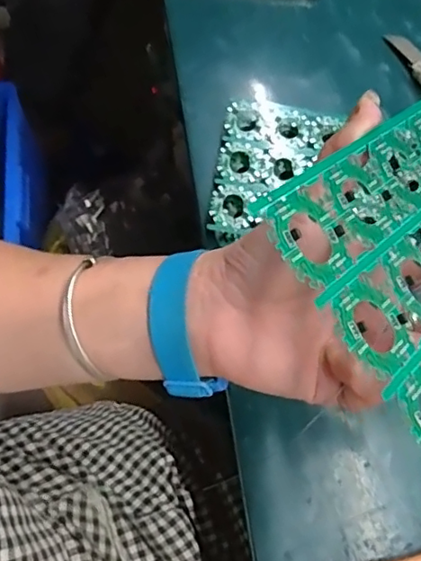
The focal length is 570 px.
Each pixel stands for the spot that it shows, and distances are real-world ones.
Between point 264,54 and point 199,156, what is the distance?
138 mm

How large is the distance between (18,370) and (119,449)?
18.4 cm

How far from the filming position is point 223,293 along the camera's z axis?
261 millimetres

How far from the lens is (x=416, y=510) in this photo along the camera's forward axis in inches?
14.14

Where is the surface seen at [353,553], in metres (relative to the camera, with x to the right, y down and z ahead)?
(0.091, 0.173, 0.349)

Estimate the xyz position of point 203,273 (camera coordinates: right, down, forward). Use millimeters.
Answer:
(-3, -3, 268)

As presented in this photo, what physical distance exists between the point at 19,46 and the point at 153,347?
824 millimetres

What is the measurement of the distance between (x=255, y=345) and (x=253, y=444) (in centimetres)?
13.5

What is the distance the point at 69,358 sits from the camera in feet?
1.002

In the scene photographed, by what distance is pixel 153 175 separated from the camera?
718 millimetres

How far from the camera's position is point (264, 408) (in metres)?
0.383

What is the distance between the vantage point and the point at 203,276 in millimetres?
267

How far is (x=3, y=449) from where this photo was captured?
436 mm

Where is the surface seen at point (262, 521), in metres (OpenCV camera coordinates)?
(0.034, 0.155, 0.357)

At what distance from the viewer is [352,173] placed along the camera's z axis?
22.3cm

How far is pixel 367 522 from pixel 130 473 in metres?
0.196

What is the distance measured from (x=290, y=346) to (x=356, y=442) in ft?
0.485

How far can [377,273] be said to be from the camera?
209mm
